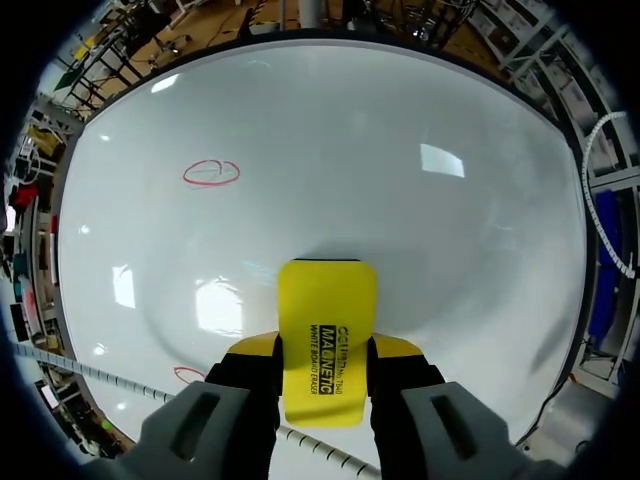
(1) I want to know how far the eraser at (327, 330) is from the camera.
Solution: From the look of it, the eraser at (327, 330) is 92 mm from the camera.
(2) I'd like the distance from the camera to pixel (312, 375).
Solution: Pixel (312, 375) sits 88 mm from the camera.
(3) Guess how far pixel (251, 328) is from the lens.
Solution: The z-distance from the camera to pixel (251, 328) is 126 mm.
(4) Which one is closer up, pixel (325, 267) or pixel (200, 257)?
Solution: Looking at pixel (325, 267) and pixel (200, 257), what sits nearer the lens is pixel (325, 267).
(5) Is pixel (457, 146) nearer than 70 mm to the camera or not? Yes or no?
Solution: no
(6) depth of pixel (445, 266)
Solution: In this image, the depth of pixel (445, 266) is roughly 127 mm.
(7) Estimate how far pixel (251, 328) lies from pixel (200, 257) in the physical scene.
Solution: Pixel (251, 328) lies at a distance from pixel (200, 257) of about 60 mm.
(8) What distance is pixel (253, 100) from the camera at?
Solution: The distance between the camera and pixel (253, 100) comes out to 131 mm.
